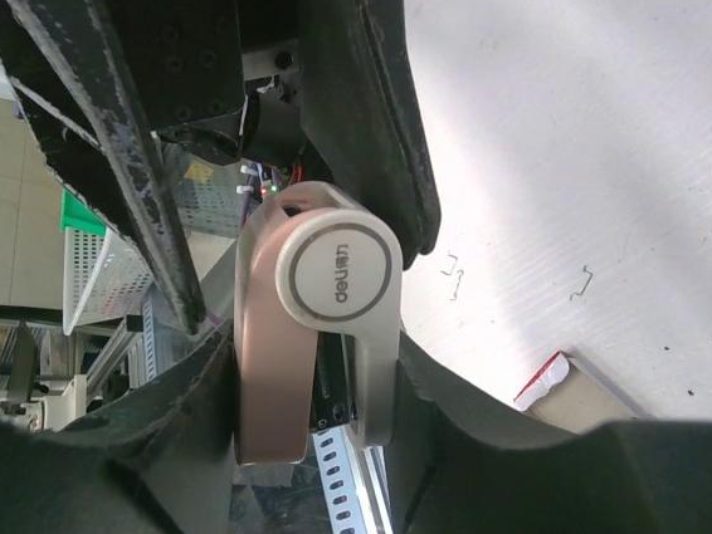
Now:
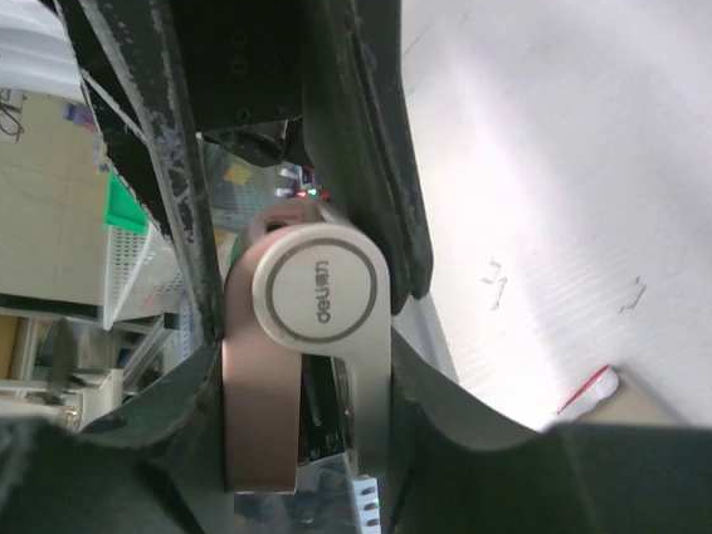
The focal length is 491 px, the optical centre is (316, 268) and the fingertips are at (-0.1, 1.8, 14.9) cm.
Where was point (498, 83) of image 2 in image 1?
[450, 77]
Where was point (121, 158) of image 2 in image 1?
[63, 166]
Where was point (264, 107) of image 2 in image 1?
[204, 104]
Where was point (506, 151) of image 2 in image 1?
[459, 144]
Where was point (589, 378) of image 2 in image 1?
[542, 365]
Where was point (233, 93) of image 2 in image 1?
[170, 92]
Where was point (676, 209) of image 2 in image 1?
[618, 198]
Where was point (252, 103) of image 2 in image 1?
[191, 101]
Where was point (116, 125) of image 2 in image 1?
[54, 132]
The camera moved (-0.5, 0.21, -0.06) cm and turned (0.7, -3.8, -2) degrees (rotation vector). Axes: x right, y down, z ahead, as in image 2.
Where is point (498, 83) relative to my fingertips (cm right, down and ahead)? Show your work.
Same point in image 1: (450, 77)
Lens distortion: small
Corrected for the turn = (450, 77) rotated by (-0.7, 3.8, 2) degrees = (492, 85)
Shift in x = 492 - 498 = -6 px, too small to triangulate
Estimated depth ≈ 33.6 cm
Right of the camera ≈ 12.6 cm
Down from the camera ≈ -12.8 cm
Offset = (right, down, depth) - fingertips = (12.6, -12.8, 33.6) - (-0.1, 1.8, 14.9) = (12.7, -14.6, 18.7) cm
Between the fingers? no
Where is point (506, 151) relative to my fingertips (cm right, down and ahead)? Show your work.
Same point in image 1: (459, 144)
Lens distortion: small
Corrected for the turn = (459, 144) rotated by (-0.7, 3.8, 2) degrees = (499, 153)
Shift in x = 499 - 506 = -7 px, too small to triangulate
Estimated depth ≈ 32.0 cm
Right of the camera = (x - centre x) × depth / focal length = (506 - 316) × 32.0 / 491 = 12.4 cm
Down from the camera = (y - centre y) × depth / focal length = (151 - 268) × 32.0 / 491 = -7.6 cm
Offset = (right, down, depth) - fingertips = (12.4, -7.6, 32.0) - (-0.1, 1.8, 14.9) = (12.5, -9.4, 17.1) cm
Between the fingers? no
